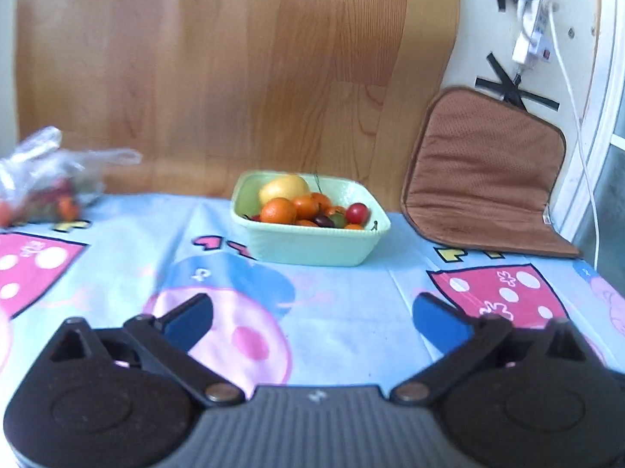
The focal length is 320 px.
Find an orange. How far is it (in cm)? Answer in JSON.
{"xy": [279, 210], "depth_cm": 34.1}
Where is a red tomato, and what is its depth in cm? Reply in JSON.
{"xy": [358, 212], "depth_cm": 39.6}
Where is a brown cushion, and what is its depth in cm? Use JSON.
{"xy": [485, 165], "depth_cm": 53.0}
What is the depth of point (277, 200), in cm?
34.9
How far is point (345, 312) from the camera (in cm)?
29.0
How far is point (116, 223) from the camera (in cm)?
35.7
